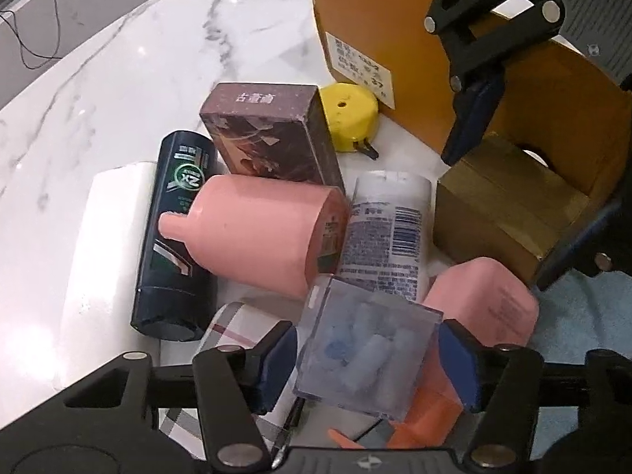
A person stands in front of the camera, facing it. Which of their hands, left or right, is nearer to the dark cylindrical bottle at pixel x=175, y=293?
Right.

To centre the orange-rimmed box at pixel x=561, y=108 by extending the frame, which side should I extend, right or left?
Right.

